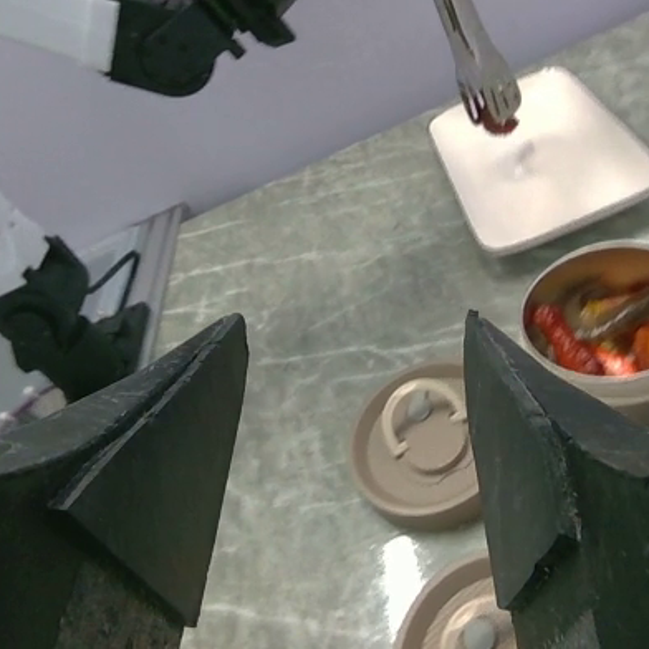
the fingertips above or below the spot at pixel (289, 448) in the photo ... Above
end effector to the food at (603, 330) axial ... 5.5 in
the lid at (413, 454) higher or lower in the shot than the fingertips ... Lower
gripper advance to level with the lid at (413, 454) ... 3.2 in
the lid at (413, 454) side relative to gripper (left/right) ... Right
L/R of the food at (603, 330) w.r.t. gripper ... Right
